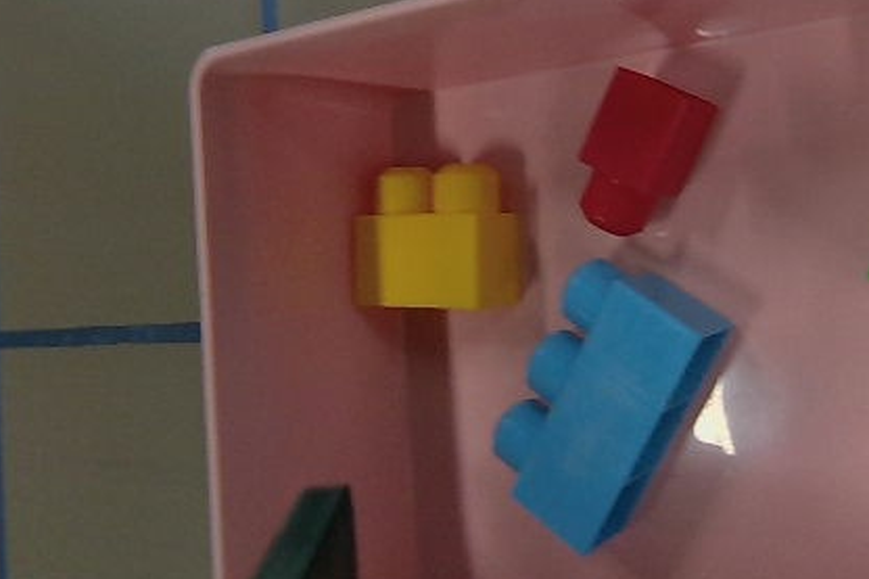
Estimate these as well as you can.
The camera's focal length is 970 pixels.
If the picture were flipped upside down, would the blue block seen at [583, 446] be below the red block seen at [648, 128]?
no
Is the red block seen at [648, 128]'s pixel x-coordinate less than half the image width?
no
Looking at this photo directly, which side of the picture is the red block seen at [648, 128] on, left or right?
right
